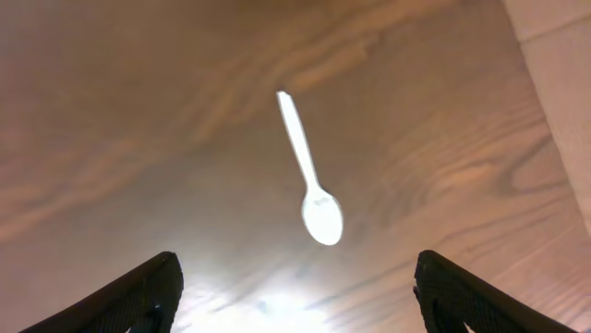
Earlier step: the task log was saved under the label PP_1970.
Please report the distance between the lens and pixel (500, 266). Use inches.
14.6 in
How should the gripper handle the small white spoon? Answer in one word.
Gently
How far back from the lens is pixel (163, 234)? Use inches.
12.0 in
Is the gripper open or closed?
It is open.
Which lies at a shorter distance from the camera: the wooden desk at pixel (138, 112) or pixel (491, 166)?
the wooden desk at pixel (138, 112)
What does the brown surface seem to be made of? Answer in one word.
Wood
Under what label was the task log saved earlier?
The task log was saved under the label PP_1970.
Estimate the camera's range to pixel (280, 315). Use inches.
13.0 in
